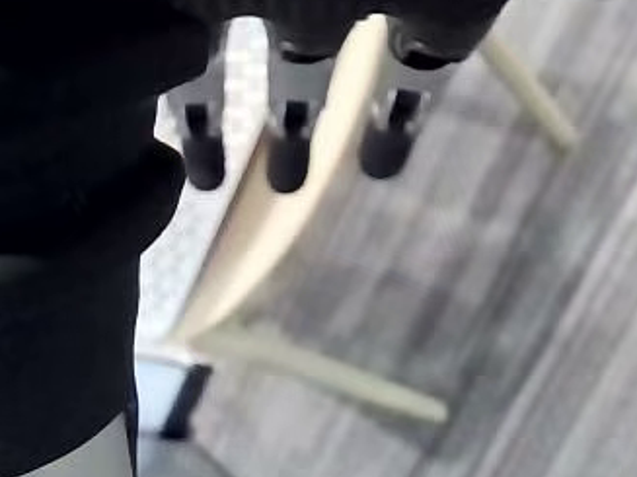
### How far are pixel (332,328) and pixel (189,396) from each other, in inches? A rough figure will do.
roughly 11 in

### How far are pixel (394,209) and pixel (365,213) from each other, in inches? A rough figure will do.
roughly 2 in

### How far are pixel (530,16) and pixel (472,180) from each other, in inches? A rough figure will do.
roughly 8 in

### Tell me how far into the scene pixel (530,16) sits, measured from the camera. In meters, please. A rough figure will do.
roughly 0.75 m

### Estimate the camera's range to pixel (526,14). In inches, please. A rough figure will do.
roughly 30 in

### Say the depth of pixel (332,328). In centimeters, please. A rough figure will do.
roughly 84 cm

